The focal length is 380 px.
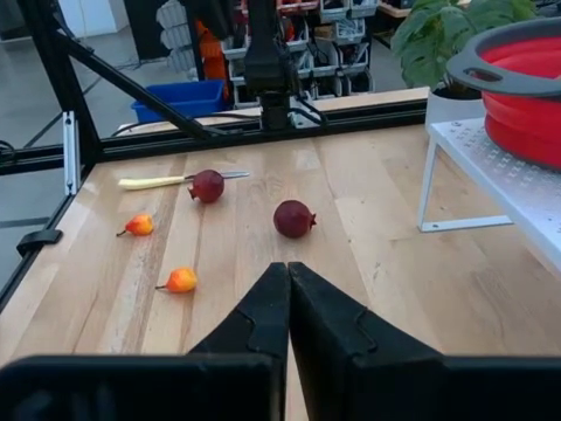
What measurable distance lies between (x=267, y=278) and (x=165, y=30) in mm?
2761

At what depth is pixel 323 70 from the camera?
7.333ft

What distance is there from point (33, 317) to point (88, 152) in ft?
1.221

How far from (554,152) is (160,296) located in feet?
1.271

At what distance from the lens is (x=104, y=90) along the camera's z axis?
3481mm

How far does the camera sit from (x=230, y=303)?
15.92 inches

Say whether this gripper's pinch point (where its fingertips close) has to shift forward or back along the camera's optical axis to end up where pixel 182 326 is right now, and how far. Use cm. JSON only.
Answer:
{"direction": "forward", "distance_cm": 27.2}

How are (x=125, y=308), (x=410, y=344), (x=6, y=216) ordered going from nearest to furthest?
1. (x=410, y=344)
2. (x=125, y=308)
3. (x=6, y=216)

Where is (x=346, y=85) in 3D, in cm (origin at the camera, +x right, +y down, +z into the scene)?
(39.7, -75.9, 234.2)

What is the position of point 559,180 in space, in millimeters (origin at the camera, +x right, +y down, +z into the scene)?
(214, -23, 308)

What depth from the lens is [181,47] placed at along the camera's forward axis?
98.52 inches

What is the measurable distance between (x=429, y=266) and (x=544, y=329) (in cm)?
11.3

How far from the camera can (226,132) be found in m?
0.712

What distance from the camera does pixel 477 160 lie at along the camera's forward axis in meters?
0.342

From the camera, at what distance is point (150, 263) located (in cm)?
46.2

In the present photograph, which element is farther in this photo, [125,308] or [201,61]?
[201,61]

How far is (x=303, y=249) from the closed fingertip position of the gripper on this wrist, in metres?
0.360

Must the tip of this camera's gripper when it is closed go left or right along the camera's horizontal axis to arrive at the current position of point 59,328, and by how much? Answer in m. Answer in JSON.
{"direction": "left", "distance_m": 0.241}

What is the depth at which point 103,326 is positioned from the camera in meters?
0.386

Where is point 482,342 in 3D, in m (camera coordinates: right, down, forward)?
(0.180, 0.118, 0.353)

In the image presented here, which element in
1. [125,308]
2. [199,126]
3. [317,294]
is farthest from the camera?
[199,126]

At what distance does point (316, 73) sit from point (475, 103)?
1.789m

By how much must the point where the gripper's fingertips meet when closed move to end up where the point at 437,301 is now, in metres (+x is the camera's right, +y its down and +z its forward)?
(0.156, 0.072, 0.283)

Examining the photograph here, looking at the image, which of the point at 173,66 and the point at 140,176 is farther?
the point at 173,66

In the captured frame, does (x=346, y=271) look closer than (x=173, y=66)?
Yes

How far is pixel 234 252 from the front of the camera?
47.1 cm

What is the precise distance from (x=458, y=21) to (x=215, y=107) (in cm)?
176.8
